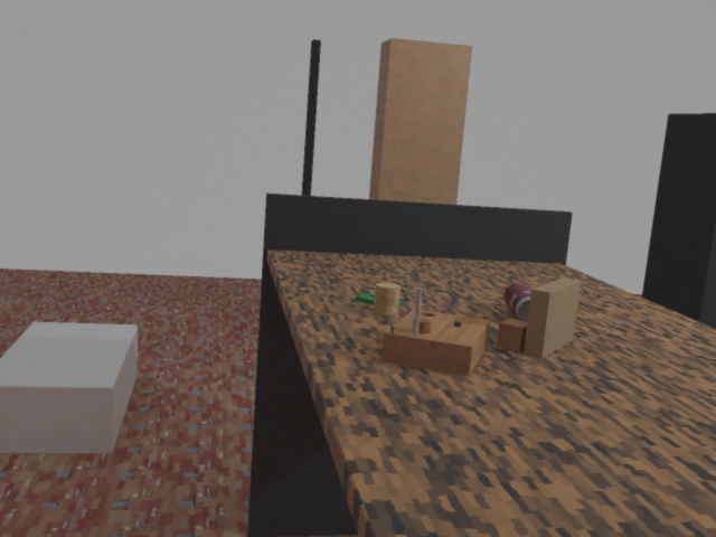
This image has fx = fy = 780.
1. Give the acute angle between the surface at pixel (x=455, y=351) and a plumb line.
0°.
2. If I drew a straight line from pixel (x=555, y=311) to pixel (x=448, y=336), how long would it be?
205 millimetres.
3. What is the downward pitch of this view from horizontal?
10°.
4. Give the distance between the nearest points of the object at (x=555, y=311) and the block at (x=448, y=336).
59 millimetres.
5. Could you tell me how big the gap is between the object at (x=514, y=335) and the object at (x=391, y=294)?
220 millimetres.
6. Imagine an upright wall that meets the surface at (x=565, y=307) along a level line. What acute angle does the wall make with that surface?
0°.
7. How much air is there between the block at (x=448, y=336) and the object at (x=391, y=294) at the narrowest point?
118 millimetres.
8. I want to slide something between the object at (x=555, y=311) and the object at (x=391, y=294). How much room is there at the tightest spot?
266 millimetres.
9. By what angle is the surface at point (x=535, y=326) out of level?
90°.
